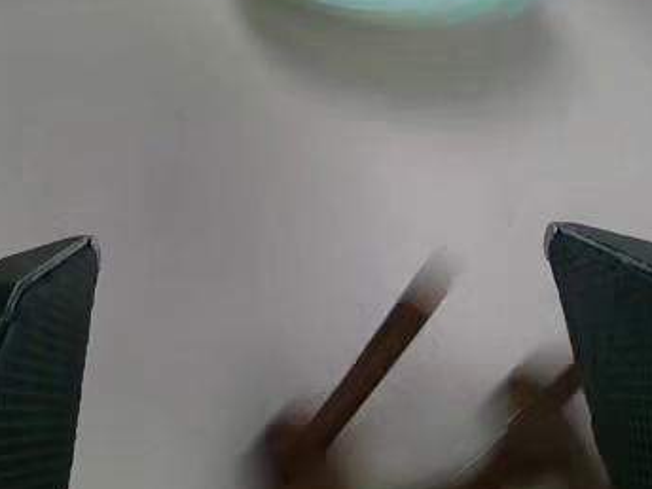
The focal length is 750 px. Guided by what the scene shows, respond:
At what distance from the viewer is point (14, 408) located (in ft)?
0.223

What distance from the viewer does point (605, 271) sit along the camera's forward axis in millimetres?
90

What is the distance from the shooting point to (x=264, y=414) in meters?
0.234

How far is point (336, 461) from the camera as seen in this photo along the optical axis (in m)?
0.218

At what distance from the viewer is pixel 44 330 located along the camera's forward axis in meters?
0.077

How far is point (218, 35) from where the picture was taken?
0.351 metres

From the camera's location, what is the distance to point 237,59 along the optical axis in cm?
34.4
